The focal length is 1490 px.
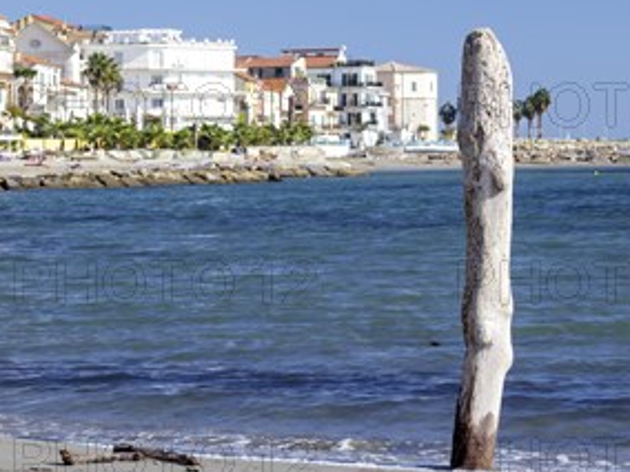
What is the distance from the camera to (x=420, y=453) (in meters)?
12.3

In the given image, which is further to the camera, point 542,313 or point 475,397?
point 542,313

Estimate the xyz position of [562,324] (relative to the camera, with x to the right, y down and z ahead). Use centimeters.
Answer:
(358, 128, 2196)

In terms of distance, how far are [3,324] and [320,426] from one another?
392 inches

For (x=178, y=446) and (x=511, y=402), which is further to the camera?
(x=511, y=402)

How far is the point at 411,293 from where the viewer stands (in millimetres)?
27330

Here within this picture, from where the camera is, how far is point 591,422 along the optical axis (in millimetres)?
13971

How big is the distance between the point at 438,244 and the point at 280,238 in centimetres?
640

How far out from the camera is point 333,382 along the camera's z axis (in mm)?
16285

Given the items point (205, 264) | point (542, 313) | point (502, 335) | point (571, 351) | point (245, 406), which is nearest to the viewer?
point (502, 335)

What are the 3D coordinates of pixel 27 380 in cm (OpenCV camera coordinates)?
(-319, 160, 1653)

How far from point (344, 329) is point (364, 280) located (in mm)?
8753

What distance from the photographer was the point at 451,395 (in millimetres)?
15359

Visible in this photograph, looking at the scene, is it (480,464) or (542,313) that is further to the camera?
(542,313)

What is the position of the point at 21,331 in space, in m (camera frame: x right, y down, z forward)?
(-4.23, 1.38, 21.37)

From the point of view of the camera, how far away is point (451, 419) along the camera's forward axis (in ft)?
45.8

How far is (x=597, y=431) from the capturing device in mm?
13548

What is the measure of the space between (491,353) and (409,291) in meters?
17.0

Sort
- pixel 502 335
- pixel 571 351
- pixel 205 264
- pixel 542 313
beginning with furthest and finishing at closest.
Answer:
pixel 205 264 → pixel 542 313 → pixel 571 351 → pixel 502 335

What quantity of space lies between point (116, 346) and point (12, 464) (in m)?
8.52

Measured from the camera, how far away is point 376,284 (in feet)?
96.3

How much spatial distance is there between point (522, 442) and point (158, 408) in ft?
12.0

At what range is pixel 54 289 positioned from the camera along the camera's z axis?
92.8ft
